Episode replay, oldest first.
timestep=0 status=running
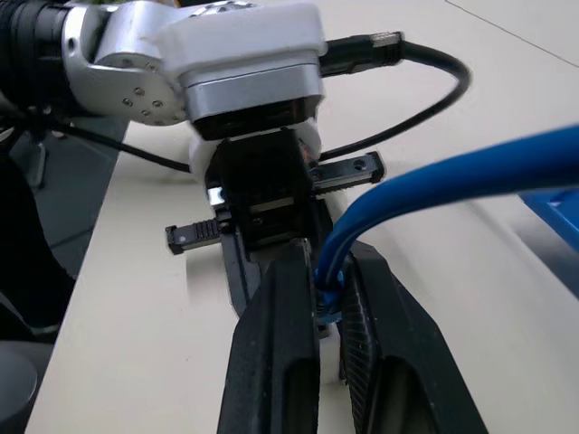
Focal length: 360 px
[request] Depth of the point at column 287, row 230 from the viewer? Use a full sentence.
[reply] Looking through the camera, the point at column 287, row 230 is about 6.5 inches away.
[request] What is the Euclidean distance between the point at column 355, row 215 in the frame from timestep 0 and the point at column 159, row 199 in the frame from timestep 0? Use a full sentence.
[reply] The Euclidean distance from the point at column 355, row 215 in the frame from timestep 0 to the point at column 159, row 199 in the frame from timestep 0 measures 7.7 inches.
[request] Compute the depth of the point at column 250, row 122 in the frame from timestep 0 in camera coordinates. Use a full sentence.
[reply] The point at column 250, row 122 in the frame from timestep 0 is at a depth of 4.8 inches.
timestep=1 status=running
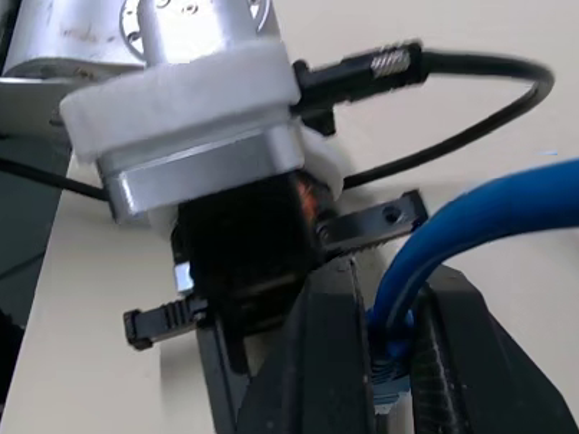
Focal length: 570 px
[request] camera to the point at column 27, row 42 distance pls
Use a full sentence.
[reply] The distance from the camera to the point at column 27, row 42 is 7.9 inches.
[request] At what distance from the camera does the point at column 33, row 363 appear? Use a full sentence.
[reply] The camera is separated from the point at column 33, row 363 by 8.9 inches.
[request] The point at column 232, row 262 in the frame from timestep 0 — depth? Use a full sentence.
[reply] The estimated depth of the point at column 232, row 262 in the frame from timestep 0 from the camera is 5.8 inches.
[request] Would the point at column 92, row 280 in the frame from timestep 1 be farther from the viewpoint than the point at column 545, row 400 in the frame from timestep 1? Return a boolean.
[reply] true
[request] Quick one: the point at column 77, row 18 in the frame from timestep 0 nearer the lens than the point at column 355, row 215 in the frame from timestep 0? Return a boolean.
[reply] false
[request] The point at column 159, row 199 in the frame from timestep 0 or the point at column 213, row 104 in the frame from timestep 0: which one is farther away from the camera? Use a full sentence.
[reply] Comparing the point at column 159, row 199 in the frame from timestep 0 with the point at column 213, row 104 in the frame from timestep 0, the object at greater depth is the point at column 159, row 199 in the frame from timestep 0.
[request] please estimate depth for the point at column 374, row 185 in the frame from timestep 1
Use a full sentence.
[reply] The camera sees the point at column 374, row 185 in the frame from timestep 1 at a depth of 9.4 inches.
